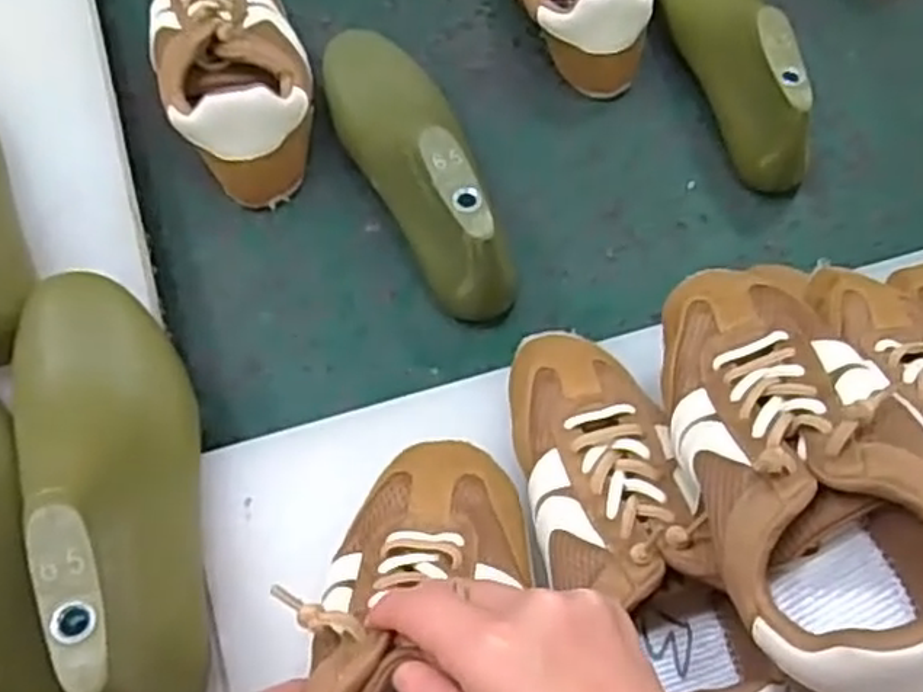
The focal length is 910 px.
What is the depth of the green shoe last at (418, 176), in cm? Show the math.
Edges: (339, 32), (508, 312)
True size ≈ 20.7 cm
Apparent size = √((508 - 339)² + (312 - 32)²) = 327 px
Depth = focal length · true size / apparent size = 910 · 20.7 / 327 = 57.6 cm
